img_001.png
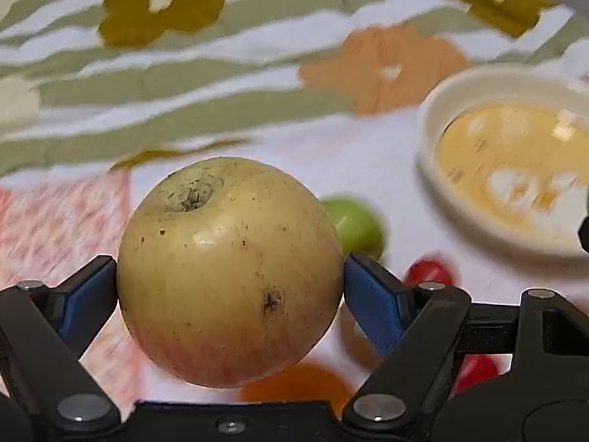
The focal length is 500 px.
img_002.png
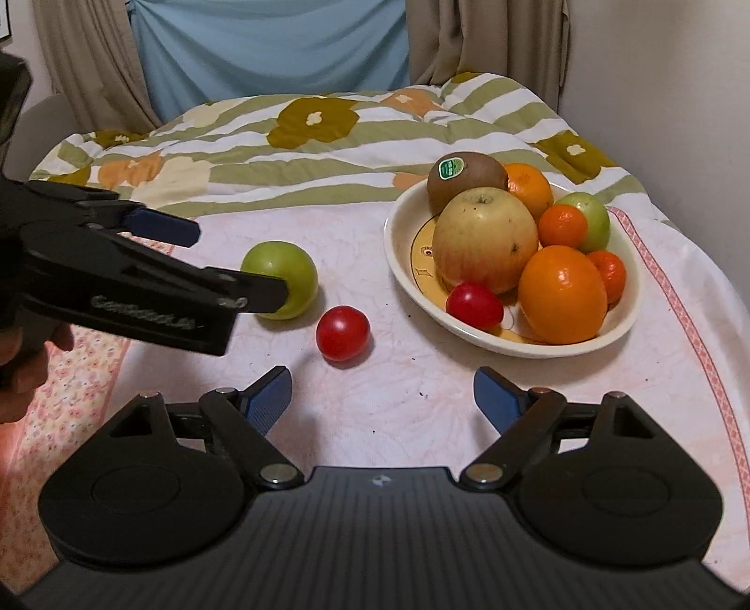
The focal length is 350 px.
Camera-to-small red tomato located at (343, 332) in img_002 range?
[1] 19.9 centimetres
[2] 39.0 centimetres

[1]

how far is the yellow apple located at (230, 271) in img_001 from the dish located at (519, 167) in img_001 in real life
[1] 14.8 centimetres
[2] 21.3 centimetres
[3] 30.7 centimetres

[3]

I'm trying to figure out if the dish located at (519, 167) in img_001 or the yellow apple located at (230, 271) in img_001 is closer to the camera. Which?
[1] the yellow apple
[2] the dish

[1]

